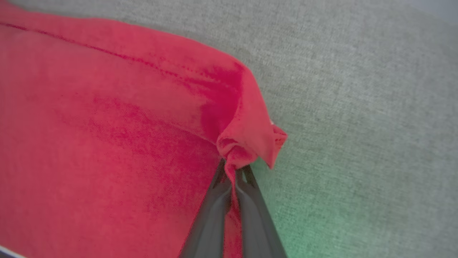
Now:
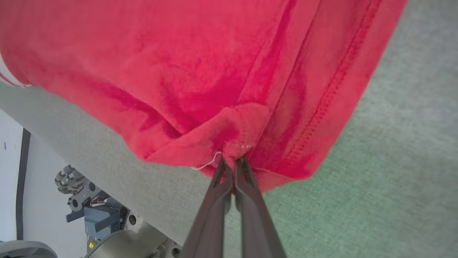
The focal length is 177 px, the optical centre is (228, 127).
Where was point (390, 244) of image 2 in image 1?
out of view
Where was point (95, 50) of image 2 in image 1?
out of view
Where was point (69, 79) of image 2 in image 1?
out of view
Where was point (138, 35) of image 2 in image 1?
out of view
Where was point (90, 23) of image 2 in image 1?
out of view
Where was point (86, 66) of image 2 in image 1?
out of view
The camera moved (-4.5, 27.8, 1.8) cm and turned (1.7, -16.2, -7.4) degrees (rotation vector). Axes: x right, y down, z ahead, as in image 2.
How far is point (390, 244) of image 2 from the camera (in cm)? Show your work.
In image 1: out of view, so can't triangulate
Estimated depth ≈ 8.9 cm
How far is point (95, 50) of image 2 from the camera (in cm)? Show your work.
In image 1: out of view, so can't triangulate
Estimated depth ≈ 12.8 cm
